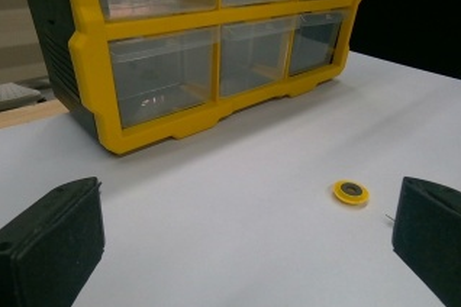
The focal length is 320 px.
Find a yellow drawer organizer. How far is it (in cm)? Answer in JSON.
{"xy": [160, 62], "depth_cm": 29.4}
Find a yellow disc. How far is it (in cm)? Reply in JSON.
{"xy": [350, 191], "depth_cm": 26.5}
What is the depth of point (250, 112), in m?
0.398
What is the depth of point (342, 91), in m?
0.462
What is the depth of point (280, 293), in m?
0.192
